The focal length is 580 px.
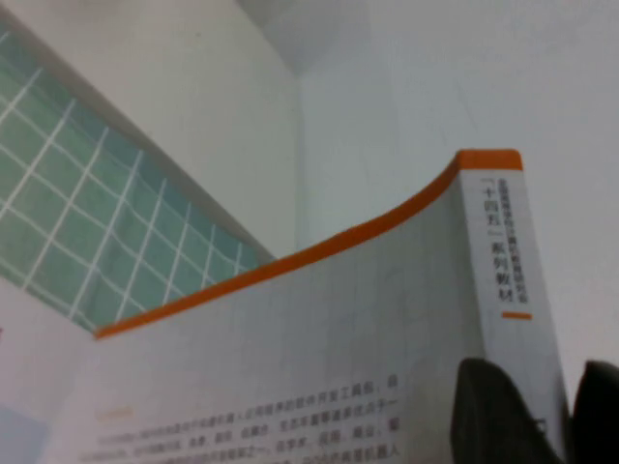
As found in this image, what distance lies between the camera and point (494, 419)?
88 mm

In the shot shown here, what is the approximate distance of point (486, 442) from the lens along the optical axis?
81mm

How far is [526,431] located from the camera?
8.4cm

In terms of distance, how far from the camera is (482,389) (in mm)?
98

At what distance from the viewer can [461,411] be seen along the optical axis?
0.105 metres
